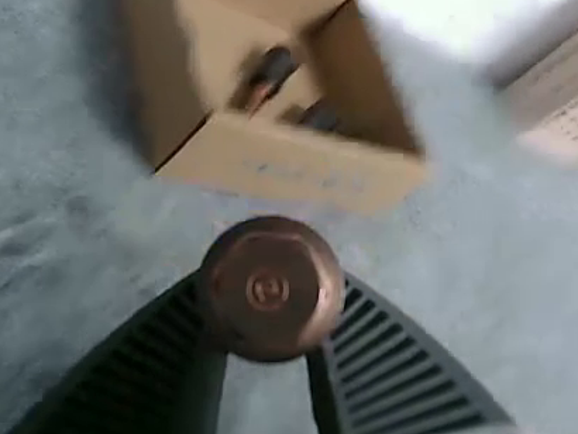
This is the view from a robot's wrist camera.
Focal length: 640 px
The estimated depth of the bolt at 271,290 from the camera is 4 inches.
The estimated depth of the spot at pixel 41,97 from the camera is 10 inches.
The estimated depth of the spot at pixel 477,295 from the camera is 16 inches.
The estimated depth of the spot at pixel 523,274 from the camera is 19 inches.
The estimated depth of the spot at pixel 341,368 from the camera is 4 inches.
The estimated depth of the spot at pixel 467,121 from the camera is 22 inches.
